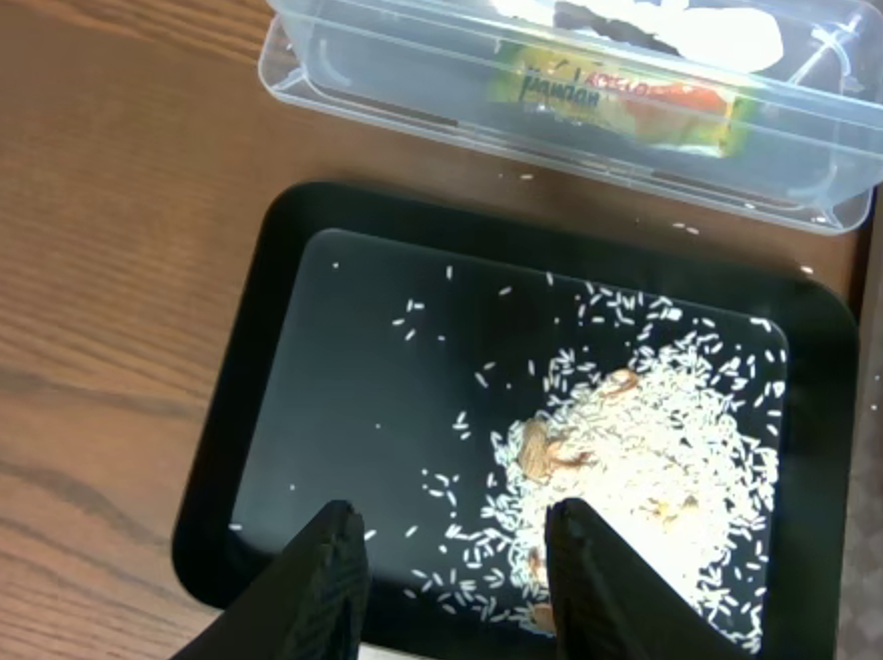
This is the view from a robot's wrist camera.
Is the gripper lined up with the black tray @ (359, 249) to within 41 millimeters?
No
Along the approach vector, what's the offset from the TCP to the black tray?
Around 238 millimeters
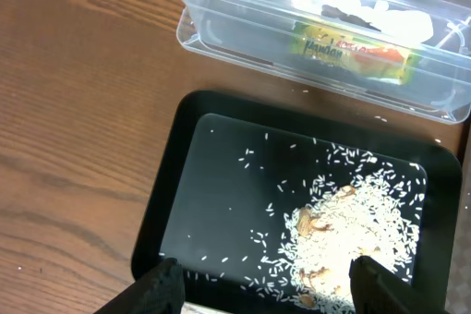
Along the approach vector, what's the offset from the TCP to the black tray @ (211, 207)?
Around 182 millimeters
